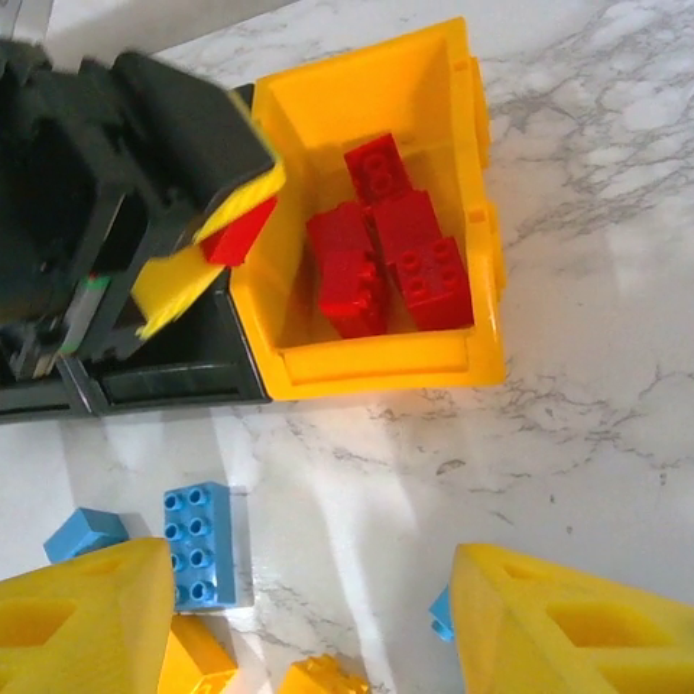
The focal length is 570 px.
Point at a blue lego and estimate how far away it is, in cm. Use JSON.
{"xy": [198, 542], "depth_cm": 30.1}
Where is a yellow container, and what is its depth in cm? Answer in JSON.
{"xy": [382, 369], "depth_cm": 27.6}
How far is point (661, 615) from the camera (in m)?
0.066
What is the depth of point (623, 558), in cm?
23.8
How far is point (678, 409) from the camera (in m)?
0.251
